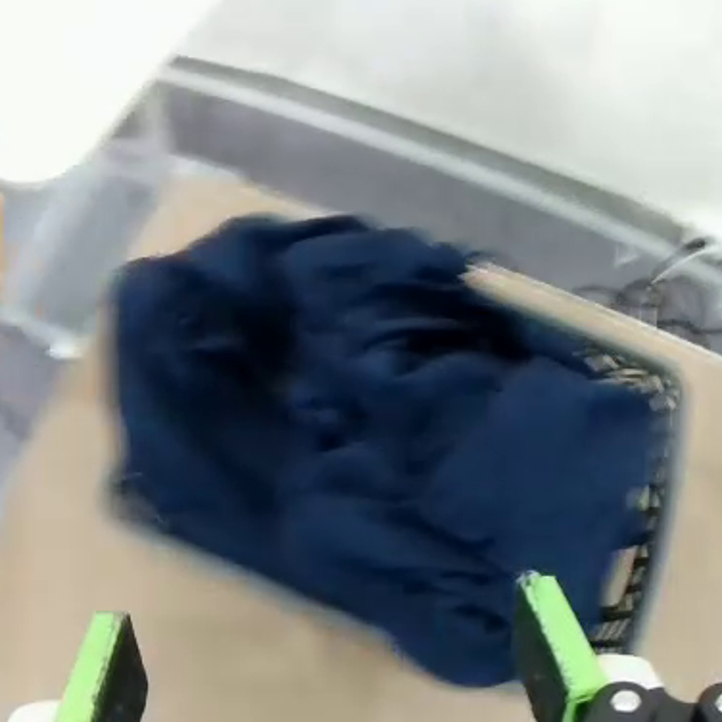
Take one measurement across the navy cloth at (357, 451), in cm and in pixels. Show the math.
True size ≈ 20.3 cm
Opposite edges: (286, 587), (461, 256)
Size in pixels = √((461 - 286)² + (587 - 256)²) = 374 px
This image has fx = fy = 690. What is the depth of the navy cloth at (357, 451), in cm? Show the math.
Distance = focal length × true size / size in pixels = 690 × 20.3 / 374 = 37.5 cm
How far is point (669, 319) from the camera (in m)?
1.590
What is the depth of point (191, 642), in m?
0.449
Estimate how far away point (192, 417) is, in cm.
36.9
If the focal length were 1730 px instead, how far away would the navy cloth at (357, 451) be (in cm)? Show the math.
Distance = focal length × true size / size in pixels = 1730 × 20.3 / 374 = 93.9 cm
